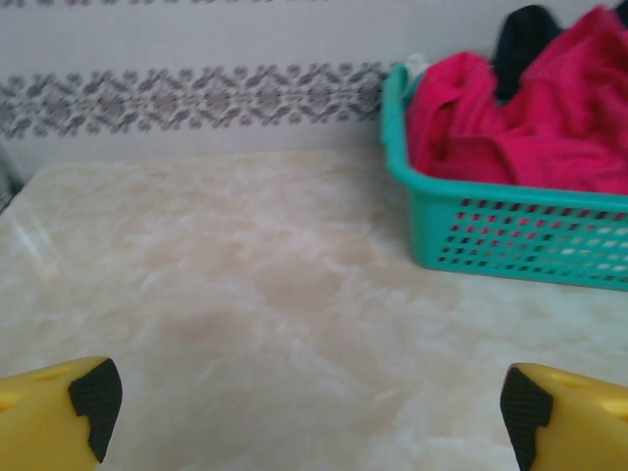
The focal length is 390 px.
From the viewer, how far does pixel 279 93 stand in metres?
0.450

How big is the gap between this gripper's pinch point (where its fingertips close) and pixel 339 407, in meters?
0.165

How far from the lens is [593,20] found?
0.864 ft

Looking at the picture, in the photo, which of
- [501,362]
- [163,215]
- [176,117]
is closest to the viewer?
[501,362]

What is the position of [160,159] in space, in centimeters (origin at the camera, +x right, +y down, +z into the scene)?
(-18.4, -9.9, 48.0)

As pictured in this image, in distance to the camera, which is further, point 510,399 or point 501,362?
point 501,362

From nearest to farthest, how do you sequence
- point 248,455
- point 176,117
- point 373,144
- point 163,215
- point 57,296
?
point 248,455, point 57,296, point 163,215, point 176,117, point 373,144

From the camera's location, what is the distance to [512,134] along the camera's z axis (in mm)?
266

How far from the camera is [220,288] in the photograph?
0.317m

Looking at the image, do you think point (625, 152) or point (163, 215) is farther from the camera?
point (163, 215)

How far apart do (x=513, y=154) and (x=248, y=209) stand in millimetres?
250

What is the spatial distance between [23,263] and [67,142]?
185 mm

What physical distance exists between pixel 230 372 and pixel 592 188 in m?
0.263

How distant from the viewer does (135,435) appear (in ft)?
0.749

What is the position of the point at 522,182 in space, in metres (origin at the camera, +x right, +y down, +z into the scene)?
(0.137, -0.036, 0.245)

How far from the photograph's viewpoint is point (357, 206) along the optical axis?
0.403m

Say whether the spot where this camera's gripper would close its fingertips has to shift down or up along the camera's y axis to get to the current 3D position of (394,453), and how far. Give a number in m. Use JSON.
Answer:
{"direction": "down", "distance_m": 0.089}

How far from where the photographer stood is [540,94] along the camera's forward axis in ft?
0.870

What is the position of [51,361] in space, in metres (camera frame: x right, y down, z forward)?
(-0.178, 0.086, 0.266)

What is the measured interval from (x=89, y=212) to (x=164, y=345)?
202 millimetres

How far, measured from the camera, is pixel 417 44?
431mm

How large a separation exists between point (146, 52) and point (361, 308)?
34.7cm

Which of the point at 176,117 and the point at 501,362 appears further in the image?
the point at 176,117

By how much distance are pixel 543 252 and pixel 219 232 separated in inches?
10.85

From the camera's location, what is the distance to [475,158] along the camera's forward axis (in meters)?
0.260

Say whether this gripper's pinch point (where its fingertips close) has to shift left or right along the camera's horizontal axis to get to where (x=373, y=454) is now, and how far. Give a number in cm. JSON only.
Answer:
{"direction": "right", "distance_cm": 3.7}

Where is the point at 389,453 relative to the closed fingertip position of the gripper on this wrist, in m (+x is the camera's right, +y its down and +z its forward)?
(0.046, 0.089, 0.126)
